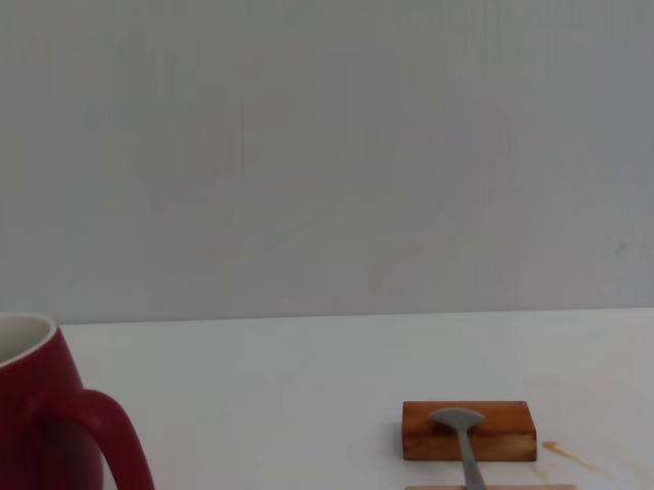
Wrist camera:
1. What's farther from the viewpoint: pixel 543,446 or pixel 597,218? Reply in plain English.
Comparing how far pixel 543,446 and pixel 597,218 are from the camera, the farther is pixel 597,218.
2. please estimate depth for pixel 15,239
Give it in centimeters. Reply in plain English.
The distance from the camera to pixel 15,239 is 50.4 centimetres.
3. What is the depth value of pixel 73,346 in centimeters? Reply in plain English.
Pixel 73,346 has a depth from the camera of 47.1 centimetres.
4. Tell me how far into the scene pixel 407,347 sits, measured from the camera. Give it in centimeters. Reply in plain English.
The range from the camera to pixel 407,347 is 42.3 centimetres.
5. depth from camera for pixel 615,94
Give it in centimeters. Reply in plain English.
Relative to the camera, pixel 615,94 sits at a depth of 41.8 centimetres.
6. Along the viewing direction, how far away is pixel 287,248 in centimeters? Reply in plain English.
In camera coordinates, pixel 287,248 has a depth of 47.6 centimetres.
